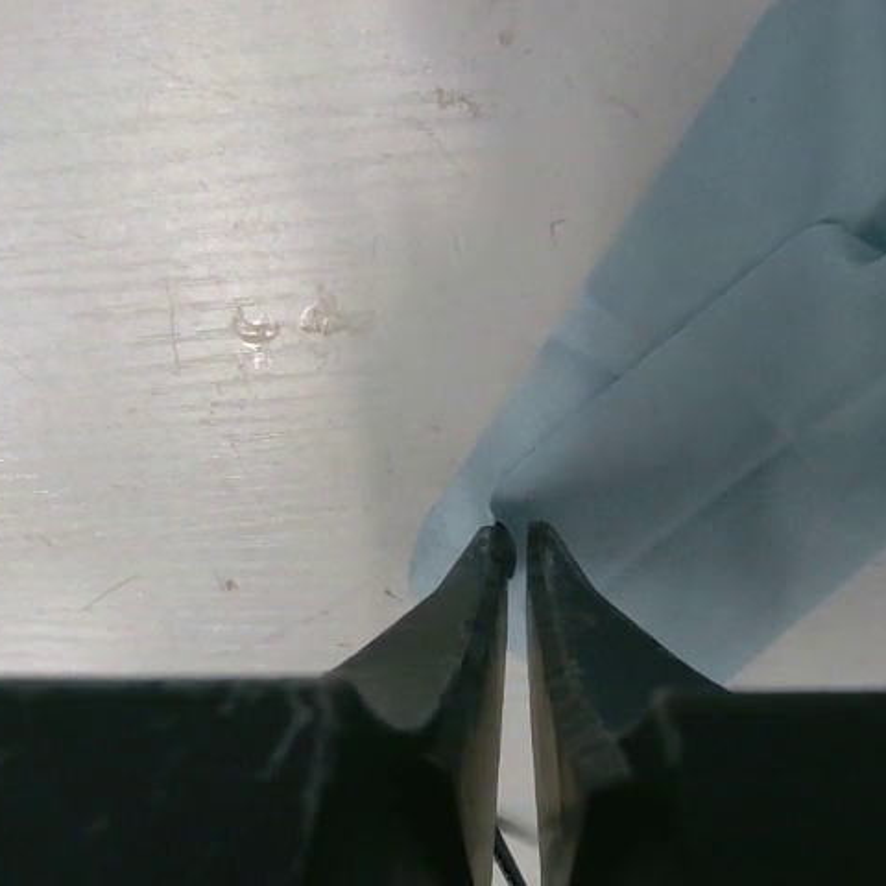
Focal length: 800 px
To line the gripper up with the light blue cloth near <794, 364>, it needs to move 2 inches to the right.
